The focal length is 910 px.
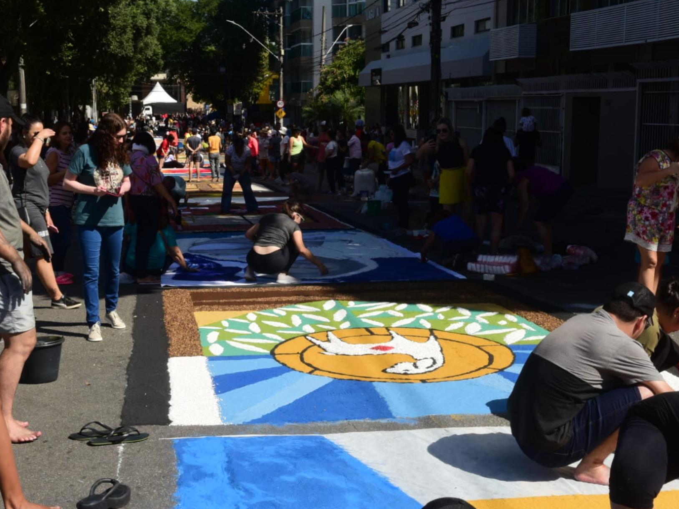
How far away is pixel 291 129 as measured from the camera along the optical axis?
1097 inches

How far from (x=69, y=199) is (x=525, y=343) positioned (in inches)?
201

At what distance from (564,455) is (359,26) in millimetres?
67979

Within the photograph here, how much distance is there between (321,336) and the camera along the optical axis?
8018mm

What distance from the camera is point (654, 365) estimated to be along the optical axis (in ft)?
16.3

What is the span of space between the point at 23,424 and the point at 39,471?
2.04ft

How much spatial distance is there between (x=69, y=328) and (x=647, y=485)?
5996 mm

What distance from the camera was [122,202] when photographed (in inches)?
312

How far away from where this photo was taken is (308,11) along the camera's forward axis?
7779cm

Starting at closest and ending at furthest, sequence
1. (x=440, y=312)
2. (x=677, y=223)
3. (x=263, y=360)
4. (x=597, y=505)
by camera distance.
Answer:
(x=597, y=505) → (x=263, y=360) → (x=440, y=312) → (x=677, y=223)

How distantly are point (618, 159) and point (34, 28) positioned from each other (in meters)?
19.7

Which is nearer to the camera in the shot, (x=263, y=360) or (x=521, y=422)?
(x=521, y=422)

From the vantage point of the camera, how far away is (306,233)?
50.8ft

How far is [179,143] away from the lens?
5593 centimetres

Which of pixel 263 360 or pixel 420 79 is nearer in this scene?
pixel 263 360

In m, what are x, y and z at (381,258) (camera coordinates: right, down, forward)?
(0.58, 0.05, 12.57)

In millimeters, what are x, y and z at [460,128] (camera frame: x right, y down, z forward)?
(4721, -4927, 35705)

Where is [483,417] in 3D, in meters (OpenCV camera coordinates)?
(0.91, 1.03, 5.82)

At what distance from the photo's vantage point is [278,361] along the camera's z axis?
23.6 feet

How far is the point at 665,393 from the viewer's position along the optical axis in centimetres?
325

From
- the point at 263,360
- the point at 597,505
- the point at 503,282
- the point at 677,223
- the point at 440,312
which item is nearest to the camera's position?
the point at 597,505

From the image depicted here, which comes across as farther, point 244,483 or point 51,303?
point 51,303

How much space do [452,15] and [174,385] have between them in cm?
3318
